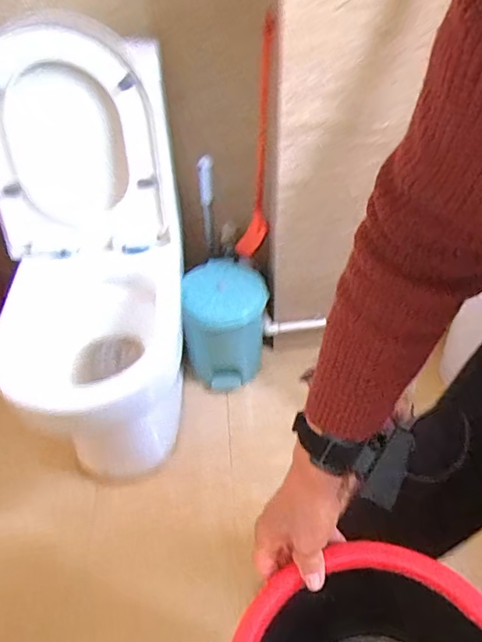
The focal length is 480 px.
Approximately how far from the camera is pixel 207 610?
33.97 inches

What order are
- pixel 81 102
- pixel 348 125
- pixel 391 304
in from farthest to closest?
1. pixel 348 125
2. pixel 81 102
3. pixel 391 304

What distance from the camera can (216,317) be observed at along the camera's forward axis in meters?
1.048

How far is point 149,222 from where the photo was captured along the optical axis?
934mm

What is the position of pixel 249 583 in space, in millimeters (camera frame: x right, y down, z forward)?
(17, 488, 885)

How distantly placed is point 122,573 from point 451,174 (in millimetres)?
915

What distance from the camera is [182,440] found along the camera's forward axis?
1078 millimetres

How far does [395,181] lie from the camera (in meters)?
0.290

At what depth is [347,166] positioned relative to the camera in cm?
93.8

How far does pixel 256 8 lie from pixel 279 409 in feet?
3.331

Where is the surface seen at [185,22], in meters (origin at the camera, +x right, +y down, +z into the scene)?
(-0.128, -0.687, 1.098)

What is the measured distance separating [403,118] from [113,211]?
0.577m

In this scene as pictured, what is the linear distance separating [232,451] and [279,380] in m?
0.235

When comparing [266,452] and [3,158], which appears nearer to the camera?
[3,158]

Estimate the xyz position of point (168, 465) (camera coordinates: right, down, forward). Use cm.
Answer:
(-15.9, 31.5, 103.7)

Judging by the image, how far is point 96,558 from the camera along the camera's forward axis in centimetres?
90.9

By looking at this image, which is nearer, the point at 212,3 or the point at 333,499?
the point at 333,499

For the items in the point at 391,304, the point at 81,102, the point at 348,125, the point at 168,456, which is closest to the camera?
the point at 391,304

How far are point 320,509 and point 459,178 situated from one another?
29.5cm

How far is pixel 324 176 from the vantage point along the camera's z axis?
94.5 cm

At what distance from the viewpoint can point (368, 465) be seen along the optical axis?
1.355ft

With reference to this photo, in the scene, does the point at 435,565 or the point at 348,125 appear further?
the point at 348,125

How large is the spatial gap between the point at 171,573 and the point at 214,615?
11.0cm
